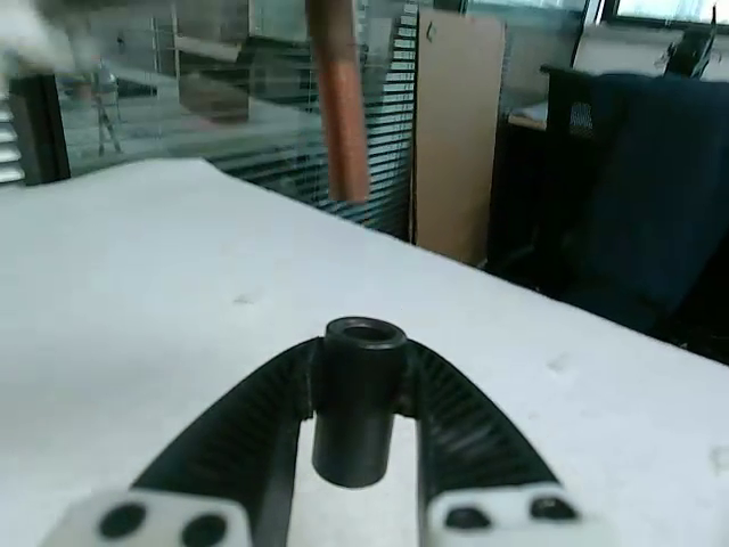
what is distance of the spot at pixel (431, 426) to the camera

Roughly 97 mm from the viewpoint.

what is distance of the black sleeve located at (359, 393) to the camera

Roughly 119 mm from the viewpoint.

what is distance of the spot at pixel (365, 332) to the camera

Roughly 125 mm from the viewpoint.

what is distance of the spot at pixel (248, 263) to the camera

Roughly 477 mm from the viewpoint.

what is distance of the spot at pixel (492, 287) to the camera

Roughly 481 mm from the viewpoint.

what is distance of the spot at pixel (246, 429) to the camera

Roughly 96 mm from the viewpoint.

